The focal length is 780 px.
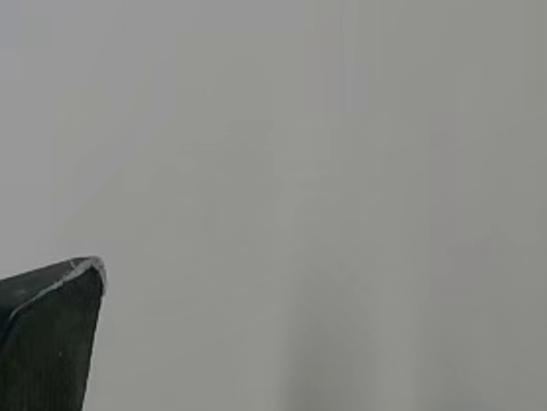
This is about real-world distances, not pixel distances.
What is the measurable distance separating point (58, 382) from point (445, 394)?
0.090 meters

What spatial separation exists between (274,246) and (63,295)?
0.099 metres

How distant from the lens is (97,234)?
0.202 meters

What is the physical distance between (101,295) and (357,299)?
78 millimetres

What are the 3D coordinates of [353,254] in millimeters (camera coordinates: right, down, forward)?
(18, 11, 175)

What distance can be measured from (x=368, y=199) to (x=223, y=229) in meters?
0.036

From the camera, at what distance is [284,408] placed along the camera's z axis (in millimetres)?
159

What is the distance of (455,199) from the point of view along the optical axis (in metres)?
0.176

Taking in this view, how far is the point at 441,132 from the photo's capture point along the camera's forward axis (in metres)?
0.189

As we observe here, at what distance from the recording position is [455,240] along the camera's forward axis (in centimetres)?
16.9

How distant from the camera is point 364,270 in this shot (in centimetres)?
17.2

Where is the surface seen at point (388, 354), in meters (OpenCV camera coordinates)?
(0.024, 0.031, 0.159)

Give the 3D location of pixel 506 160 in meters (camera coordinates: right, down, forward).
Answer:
(0.054, -0.011, 0.178)

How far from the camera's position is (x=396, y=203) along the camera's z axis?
0.590ft

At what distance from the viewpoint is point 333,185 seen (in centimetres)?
18.8

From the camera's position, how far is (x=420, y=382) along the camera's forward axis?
0.153 metres
